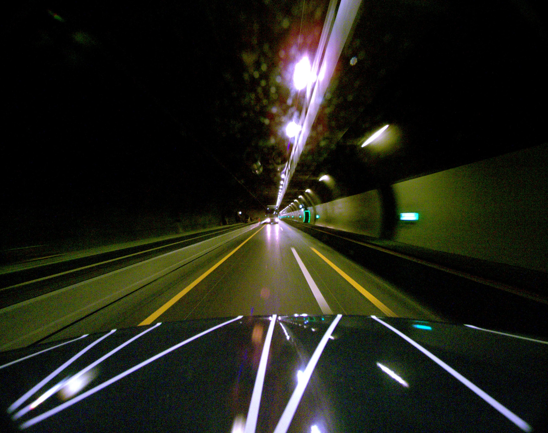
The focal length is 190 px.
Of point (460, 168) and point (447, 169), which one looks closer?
point (460, 168)

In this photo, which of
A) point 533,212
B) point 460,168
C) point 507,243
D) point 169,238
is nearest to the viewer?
point 533,212

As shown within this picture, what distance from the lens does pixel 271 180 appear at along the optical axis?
34.0 m

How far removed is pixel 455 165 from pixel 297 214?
161 feet

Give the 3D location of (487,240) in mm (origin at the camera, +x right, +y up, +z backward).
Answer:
(6314, -658, -5731)

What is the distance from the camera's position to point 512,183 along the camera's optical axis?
5.06 metres

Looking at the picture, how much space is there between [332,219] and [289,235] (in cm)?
714

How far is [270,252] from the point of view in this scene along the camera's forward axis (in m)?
9.01

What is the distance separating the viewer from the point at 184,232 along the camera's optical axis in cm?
2102

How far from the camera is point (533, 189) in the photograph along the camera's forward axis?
4676 millimetres

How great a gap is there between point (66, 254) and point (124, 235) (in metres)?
3.89

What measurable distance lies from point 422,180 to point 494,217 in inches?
111

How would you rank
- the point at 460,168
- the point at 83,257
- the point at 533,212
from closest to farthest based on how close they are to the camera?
the point at 533,212
the point at 460,168
the point at 83,257

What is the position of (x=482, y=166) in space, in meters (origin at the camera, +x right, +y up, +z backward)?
(6.05, 1.52, -5.61)

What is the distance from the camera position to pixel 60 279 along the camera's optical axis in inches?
227

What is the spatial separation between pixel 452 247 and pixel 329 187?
1287cm

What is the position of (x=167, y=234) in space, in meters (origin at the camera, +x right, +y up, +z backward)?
(-10.09, -1.52, -18.09)

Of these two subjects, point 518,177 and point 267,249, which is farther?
point 267,249

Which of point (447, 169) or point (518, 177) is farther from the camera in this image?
point (447, 169)

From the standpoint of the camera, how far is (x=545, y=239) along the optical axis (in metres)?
4.52

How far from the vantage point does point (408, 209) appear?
9156mm

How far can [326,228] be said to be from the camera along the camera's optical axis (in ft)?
73.3

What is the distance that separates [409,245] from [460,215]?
8.72 ft
